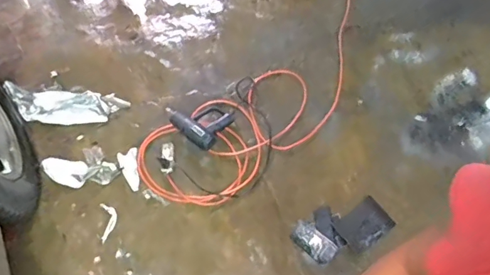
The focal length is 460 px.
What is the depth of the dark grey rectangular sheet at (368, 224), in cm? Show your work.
Edges: (344, 240), (382, 208)
True size ≈ 17.8 cm
Size in pixels = √((382 - 344)² + (240 - 208)²) = 50 px
Depth = focal length × true size / size in pixels = 460 × 17.8 / 50 = 163.8 cm
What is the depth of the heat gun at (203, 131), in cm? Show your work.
Edges: (169, 119), (234, 119)
True size ≈ 25.3 cm
Size in pixels = 234 - 169 = 65 px
Depth = focal length × true size / size in pixels = 460 × 25.3 / 65 = 179.0 cm
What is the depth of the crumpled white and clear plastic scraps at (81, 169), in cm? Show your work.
Edges: (51, 179), (114, 163)
True size ≈ 24.3 cm
Size in pixels = √((114 - 51)² + (179 - 163)²) = 65 px
Depth = focal length × true size / size in pixels = 460 × 24.3 / 65 = 172.0 cm
